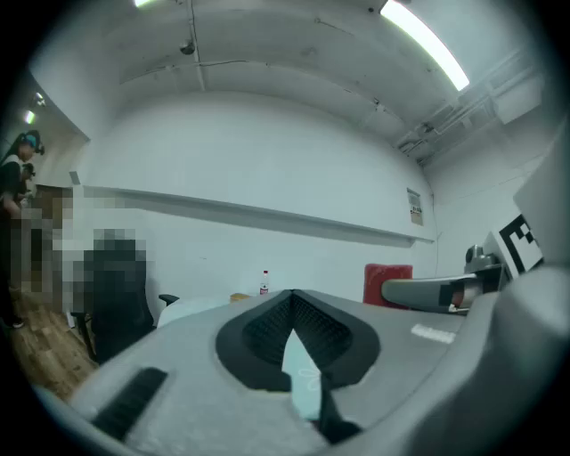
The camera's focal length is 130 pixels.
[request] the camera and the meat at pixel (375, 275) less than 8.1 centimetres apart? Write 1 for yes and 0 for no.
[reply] 0
